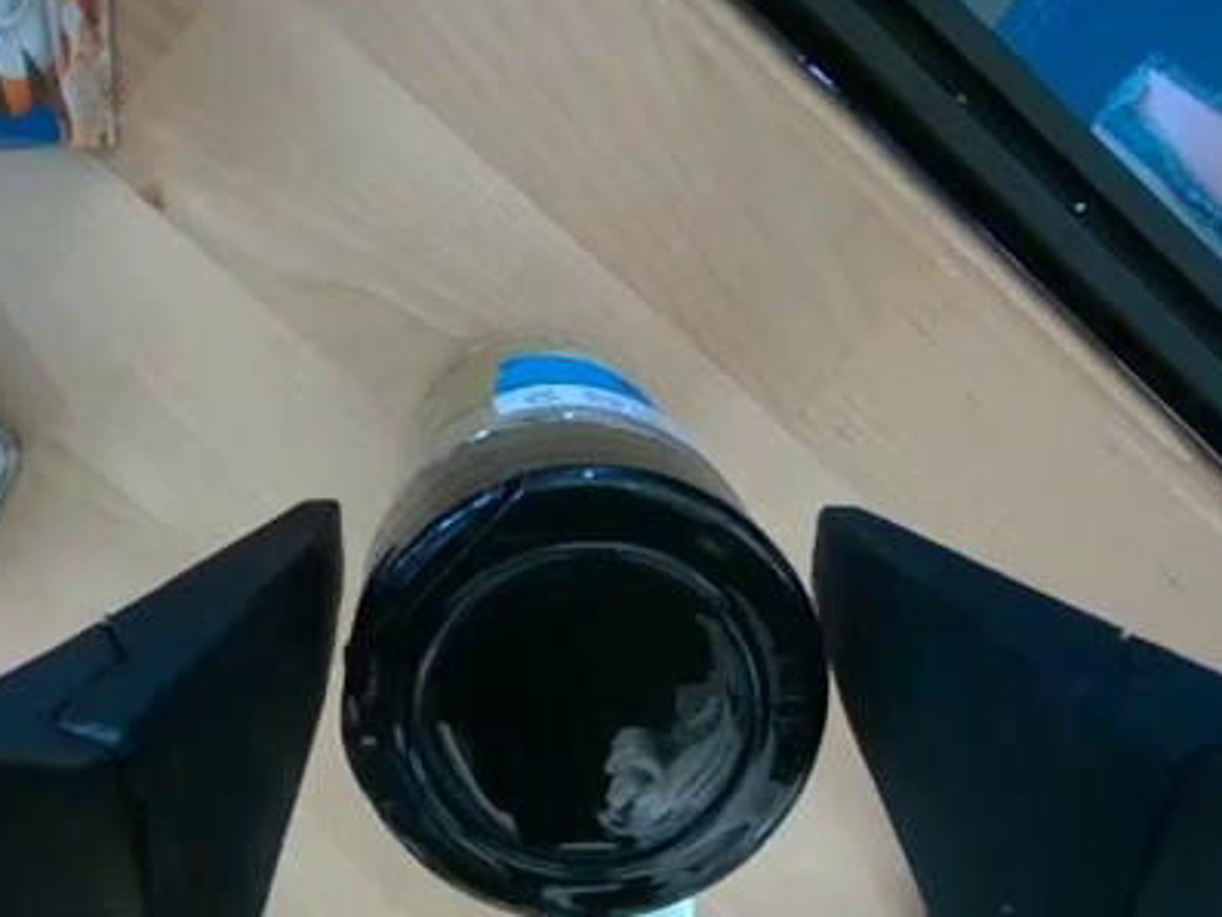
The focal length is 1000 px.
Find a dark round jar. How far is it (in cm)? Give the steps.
Location: (586, 672)
Edges: (372, 560), (816, 744)
Apparent span = √((816 − 372)² + (744 − 560)²) = 481 px
Actual span ≈ 4.4 cm
Distance from the camera = focal length × actual span / apparent span = 1000 × 4.4 / 481 = 9.1 cm
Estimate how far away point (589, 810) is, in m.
0.09
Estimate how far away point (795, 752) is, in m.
0.09
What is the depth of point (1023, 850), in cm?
7.1
